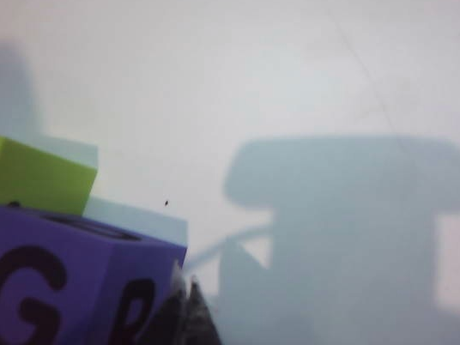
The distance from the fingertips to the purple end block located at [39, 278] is 0.042 metres.
